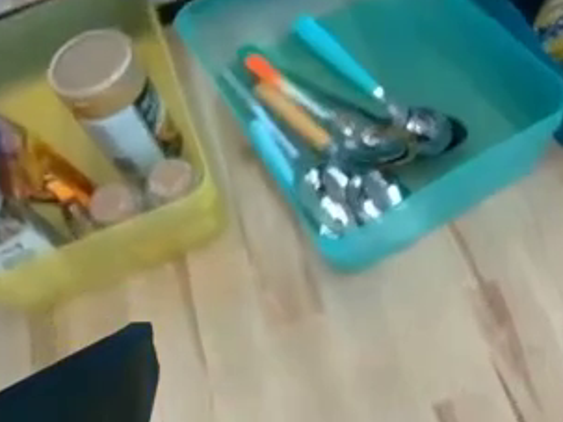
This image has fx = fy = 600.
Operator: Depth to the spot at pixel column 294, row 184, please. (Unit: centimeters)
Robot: 44.3cm
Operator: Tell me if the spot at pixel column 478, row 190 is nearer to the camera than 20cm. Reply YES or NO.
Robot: NO
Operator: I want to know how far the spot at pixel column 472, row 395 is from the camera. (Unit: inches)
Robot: 13.8in
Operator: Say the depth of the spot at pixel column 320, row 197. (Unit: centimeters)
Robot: 43.4cm
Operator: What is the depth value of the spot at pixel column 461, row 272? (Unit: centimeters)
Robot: 39.2cm
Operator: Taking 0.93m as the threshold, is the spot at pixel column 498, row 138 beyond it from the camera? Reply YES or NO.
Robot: NO
